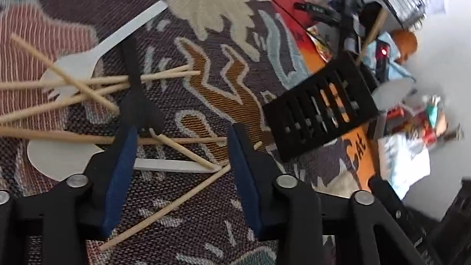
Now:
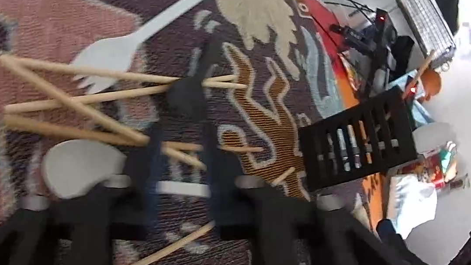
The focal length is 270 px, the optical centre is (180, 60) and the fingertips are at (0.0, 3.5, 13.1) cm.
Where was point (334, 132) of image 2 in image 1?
[294, 104]
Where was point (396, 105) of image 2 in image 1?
[349, 69]
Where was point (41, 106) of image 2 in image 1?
[20, 116]
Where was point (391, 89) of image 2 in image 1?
[342, 55]
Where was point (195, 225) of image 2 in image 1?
[165, 201]
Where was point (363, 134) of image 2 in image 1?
[326, 102]
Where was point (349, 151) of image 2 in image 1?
[313, 120]
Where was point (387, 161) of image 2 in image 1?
[350, 123]
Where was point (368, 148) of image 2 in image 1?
[330, 113]
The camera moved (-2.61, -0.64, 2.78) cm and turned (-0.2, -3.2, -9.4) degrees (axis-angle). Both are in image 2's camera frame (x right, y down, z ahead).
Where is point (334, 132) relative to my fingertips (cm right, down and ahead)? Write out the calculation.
Same point in image 1: (294, 104)
Lens distortion: too large to triangulate
Depth by eye ≈ 23.4 cm
Right of the camera ≈ 15.5 cm
Down from the camera ≈ 7.3 cm
Offset = (right, down, depth) - fingertips = (15.5, 7.3, 23.4) - (0.0, 3.5, 13.1) = (15.5, 3.8, 10.3) cm
Is that point where the fingertips would close? no
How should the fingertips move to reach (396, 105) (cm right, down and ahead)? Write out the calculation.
Same point in image 1: (349, 69)
Lens distortion: too large to triangulate
Depth by eye ≈ 18.5 cm
Right of the camera ≈ 19.7 cm
Down from the camera ≈ 4.1 cm
Offset = (right, down, depth) - fingertips = (19.7, 4.1, 18.5) - (0.0, 3.5, 13.1) = (19.7, 0.6, 5.4) cm
Is that point where the fingertips would close? no
